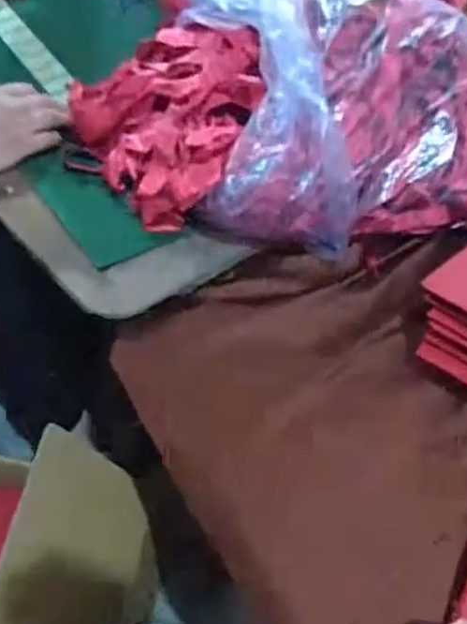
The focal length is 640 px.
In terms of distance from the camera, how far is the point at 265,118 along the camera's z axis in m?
0.60

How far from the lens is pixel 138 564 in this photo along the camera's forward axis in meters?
0.71

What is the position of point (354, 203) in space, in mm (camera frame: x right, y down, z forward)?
(112, -94, 616)

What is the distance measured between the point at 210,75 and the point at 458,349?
335mm

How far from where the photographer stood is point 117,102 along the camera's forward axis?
0.69m

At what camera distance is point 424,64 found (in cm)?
63.5

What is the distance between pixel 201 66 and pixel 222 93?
0.03m

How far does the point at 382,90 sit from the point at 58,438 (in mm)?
467

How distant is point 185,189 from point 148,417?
21.3cm

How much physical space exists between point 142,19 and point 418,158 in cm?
48.2

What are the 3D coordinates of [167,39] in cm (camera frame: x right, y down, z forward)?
(-6.6, -26.6, 70.6)

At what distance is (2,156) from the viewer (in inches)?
27.49

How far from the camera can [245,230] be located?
0.62 meters

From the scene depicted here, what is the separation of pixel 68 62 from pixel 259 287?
443mm

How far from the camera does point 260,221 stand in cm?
61.0

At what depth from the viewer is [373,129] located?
0.63m

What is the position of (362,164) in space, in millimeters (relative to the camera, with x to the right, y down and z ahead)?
(121, -131, 626)

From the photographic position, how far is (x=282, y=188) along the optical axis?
60.0 centimetres
